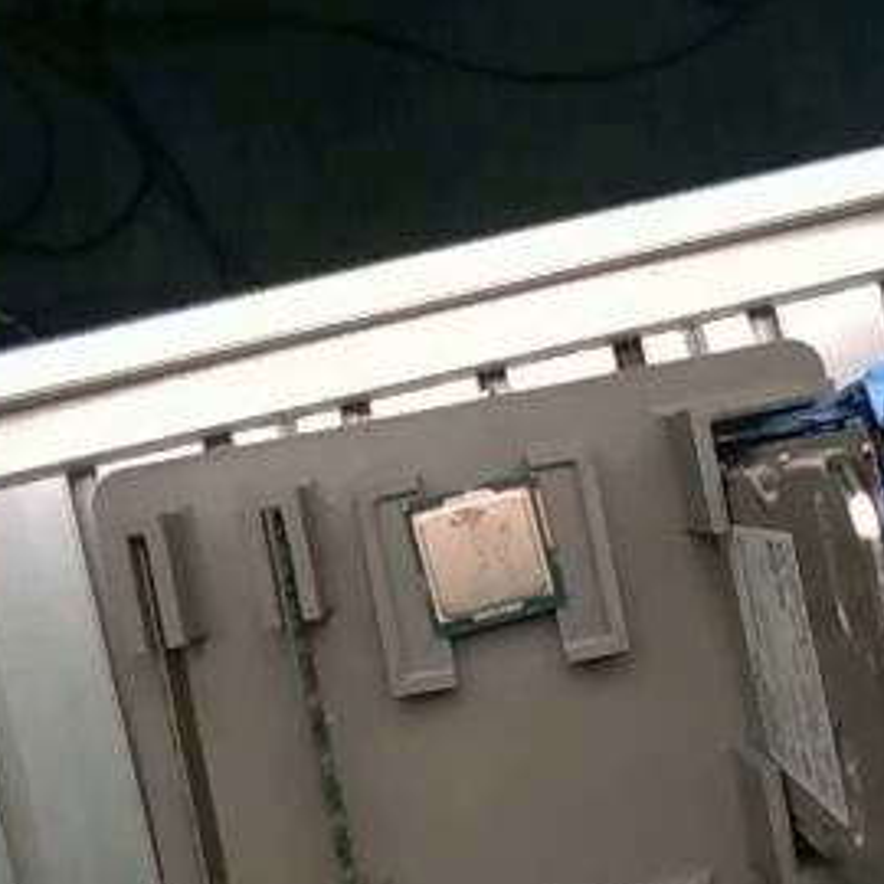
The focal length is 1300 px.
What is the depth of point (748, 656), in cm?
36.1
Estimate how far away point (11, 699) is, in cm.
36.3
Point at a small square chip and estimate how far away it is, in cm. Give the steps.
Position in the image: (482, 538)
Opposite edges: (470, 493), (502, 620)
Size in the image = sqrt((502 - 470)**2 + (620 - 493)**2) = 131 px
Actual size ~ 3.5 cm
Distance from the camera = focal length * actual size / size in the image = 1300 * 3.5 / 131 = 34.7 cm
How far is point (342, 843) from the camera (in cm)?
35.0
